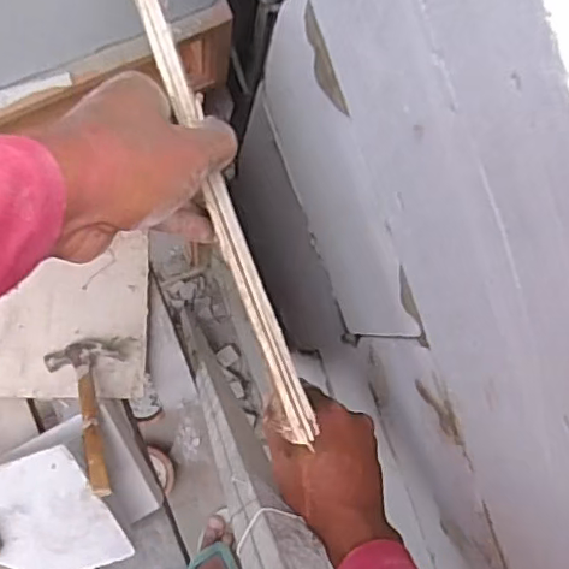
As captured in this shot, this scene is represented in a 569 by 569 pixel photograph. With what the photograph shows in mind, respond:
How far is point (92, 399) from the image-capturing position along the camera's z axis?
41.74 inches

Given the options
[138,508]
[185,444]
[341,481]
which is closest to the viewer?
[341,481]

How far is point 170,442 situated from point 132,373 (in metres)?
0.143

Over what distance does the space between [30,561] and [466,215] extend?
3.062 ft

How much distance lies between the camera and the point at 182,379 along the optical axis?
1.181 metres

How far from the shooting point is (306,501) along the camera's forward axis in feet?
1.497

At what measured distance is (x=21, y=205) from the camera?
26.8 centimetres

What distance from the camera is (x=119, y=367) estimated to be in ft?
3.729

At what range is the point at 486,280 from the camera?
30.5 centimetres

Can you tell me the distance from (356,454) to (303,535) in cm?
8.2

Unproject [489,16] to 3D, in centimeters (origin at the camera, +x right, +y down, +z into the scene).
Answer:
(6.4, -8.3, 24.1)

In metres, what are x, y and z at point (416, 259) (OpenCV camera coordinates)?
(0.071, -0.012, 0.385)

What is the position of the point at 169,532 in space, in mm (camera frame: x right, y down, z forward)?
(-204, 435, 1138)

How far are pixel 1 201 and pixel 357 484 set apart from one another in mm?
313

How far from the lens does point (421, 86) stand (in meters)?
0.306

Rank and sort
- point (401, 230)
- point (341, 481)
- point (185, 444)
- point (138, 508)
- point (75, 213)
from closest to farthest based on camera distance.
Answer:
point (75, 213) < point (401, 230) < point (341, 481) < point (138, 508) < point (185, 444)

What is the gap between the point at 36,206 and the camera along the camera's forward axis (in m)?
0.275

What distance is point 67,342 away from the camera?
3.736 ft

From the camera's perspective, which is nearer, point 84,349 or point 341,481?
point 341,481

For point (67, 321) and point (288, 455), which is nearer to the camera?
point (288, 455)

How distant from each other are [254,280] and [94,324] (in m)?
0.811

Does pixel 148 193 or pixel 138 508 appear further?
pixel 138 508

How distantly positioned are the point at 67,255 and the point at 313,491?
0.781 feet
